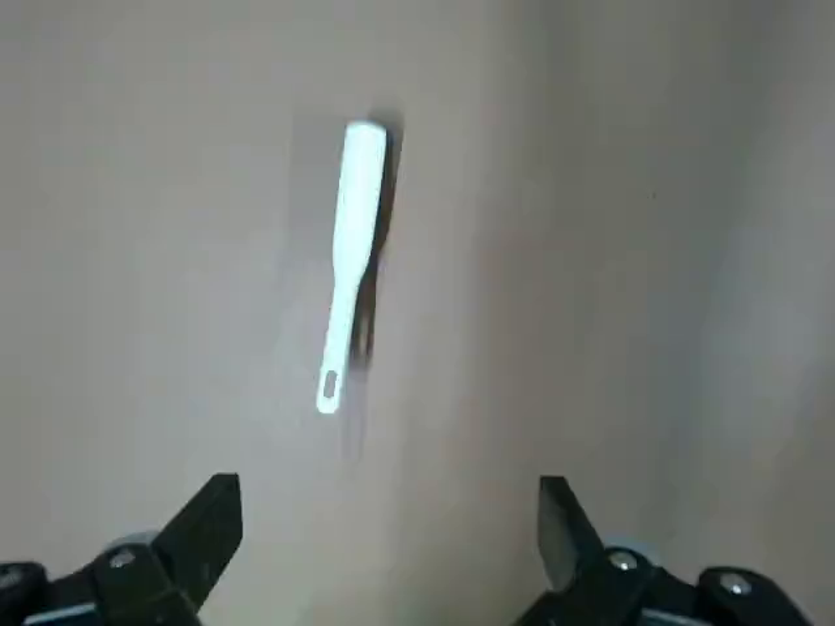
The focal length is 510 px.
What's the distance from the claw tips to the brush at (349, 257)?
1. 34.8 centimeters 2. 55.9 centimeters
1.
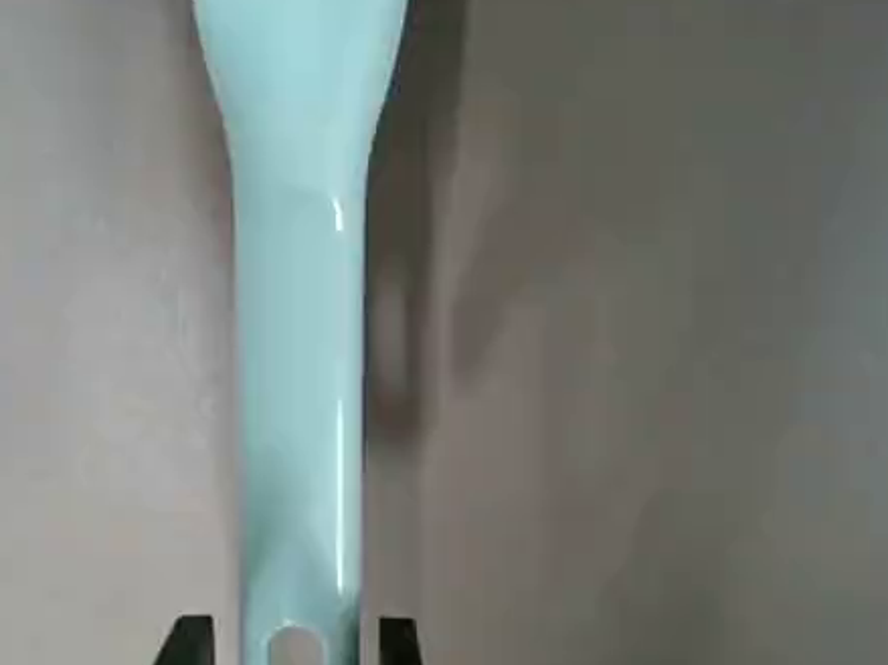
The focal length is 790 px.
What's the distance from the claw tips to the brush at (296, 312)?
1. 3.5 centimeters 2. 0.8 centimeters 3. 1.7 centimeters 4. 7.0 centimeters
4.
